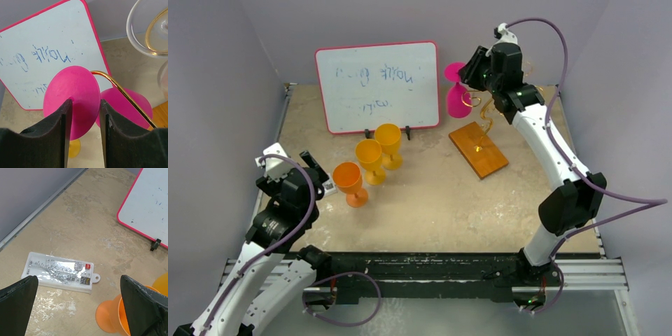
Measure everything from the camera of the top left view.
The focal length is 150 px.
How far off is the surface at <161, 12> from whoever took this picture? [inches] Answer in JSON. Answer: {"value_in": 4.8}
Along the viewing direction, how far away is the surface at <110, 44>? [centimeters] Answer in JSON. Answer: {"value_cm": 53.8}
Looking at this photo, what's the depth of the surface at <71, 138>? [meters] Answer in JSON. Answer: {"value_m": 0.139}
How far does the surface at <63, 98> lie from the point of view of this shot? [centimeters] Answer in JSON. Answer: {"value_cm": 15.7}
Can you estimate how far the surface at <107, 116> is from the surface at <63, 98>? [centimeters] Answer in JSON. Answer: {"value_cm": 7.0}
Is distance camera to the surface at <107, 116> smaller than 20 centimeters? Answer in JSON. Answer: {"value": true}
